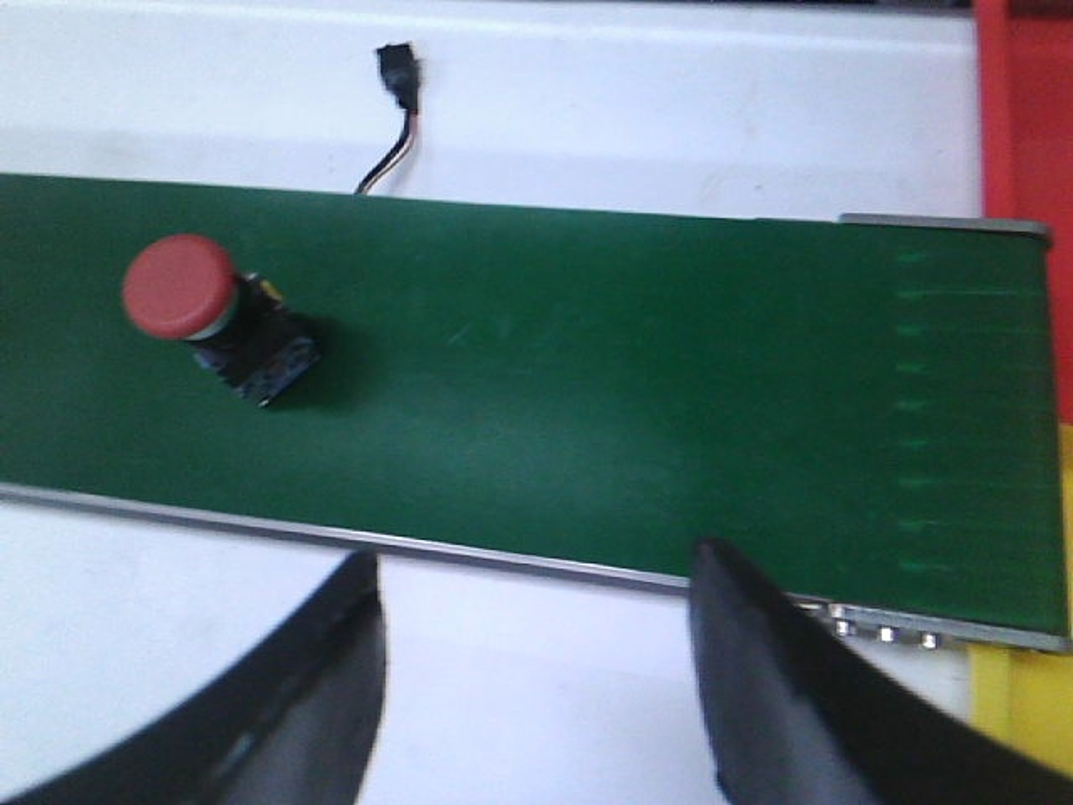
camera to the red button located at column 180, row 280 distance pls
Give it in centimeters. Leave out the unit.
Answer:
28.1
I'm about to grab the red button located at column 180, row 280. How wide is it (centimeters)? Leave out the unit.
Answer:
3.8
